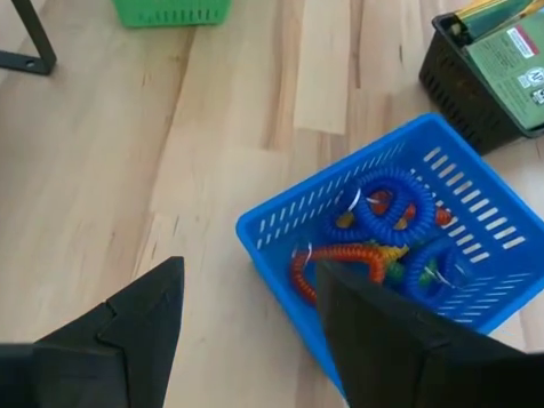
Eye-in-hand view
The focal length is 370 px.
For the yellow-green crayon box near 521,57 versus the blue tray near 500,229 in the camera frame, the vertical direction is up.
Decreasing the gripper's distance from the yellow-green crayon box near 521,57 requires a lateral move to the right.
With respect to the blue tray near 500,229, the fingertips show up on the left side of the frame.
